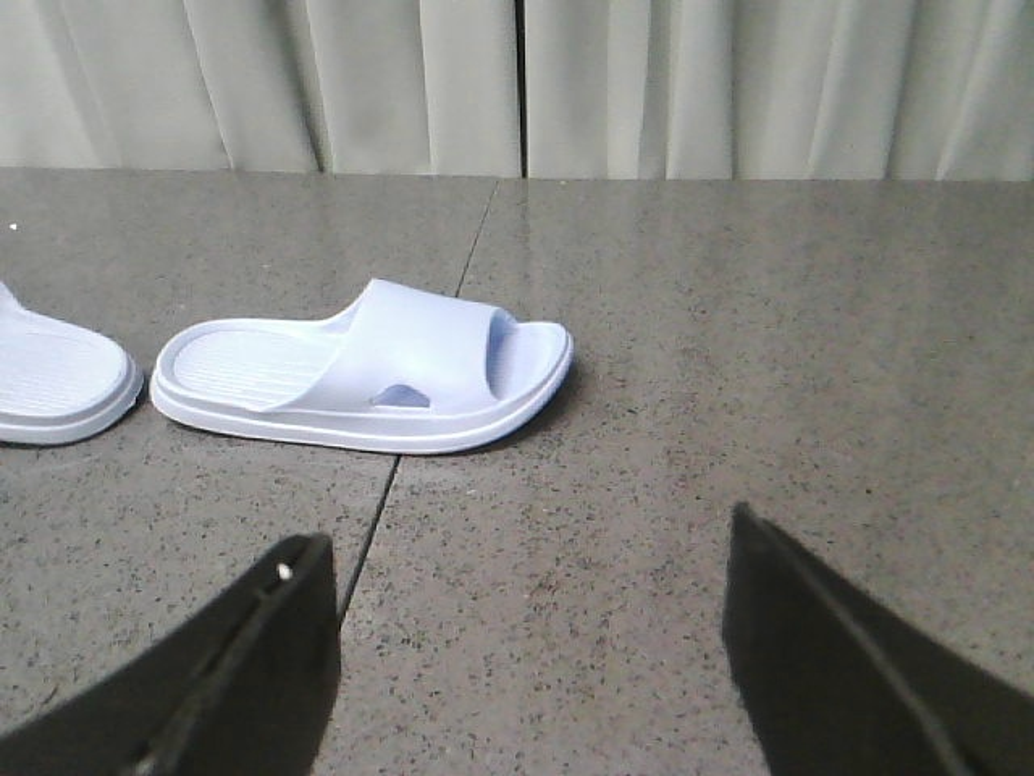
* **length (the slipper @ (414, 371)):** 22.8 centimeters
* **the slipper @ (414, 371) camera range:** 41.8 centimeters
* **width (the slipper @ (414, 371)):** 9.7 centimeters
